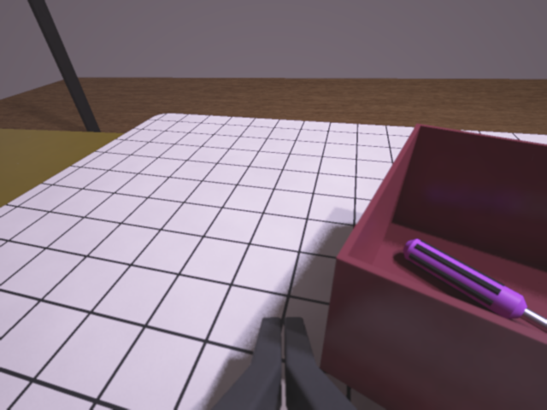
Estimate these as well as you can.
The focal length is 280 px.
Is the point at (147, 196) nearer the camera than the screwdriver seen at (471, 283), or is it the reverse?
The screwdriver seen at (471, 283).
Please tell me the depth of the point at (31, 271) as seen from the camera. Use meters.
0.161 meters.
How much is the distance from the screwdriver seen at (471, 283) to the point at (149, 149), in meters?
0.289 meters.
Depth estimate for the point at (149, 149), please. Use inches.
11.4 inches.
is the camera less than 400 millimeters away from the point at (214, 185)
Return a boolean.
True
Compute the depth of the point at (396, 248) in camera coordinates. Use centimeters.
16.1 centimeters.
